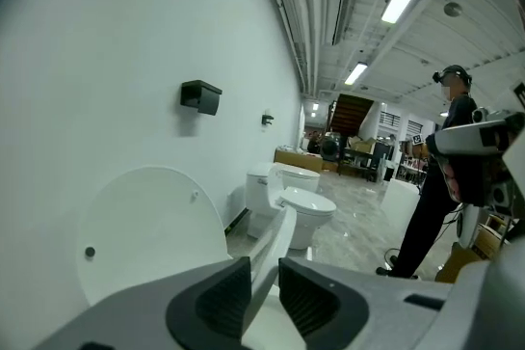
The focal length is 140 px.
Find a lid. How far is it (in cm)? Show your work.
Pixel: (309, 203)
Edge pixels: (280, 194), (333, 211)
Apparent size = √((333 - 280)² + (211 - 194)²) = 56 px
True size ≈ 42.2 cm
Distance = focal length · true size / apparent size = 140 · 42.2 / 56 = 105.5 cm
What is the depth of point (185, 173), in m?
0.64
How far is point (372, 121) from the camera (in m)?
3.69
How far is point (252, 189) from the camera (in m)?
1.05
